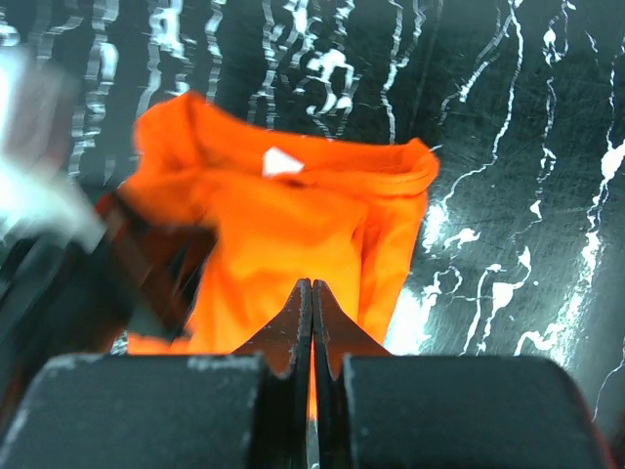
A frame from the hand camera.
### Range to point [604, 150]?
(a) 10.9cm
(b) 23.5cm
b

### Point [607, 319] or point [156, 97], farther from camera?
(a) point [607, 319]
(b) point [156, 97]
b

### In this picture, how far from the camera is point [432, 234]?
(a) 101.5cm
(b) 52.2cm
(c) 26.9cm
c

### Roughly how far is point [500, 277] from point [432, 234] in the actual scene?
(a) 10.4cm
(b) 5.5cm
b

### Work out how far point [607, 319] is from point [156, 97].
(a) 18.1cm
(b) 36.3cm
b

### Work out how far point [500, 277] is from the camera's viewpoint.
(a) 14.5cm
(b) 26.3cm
b

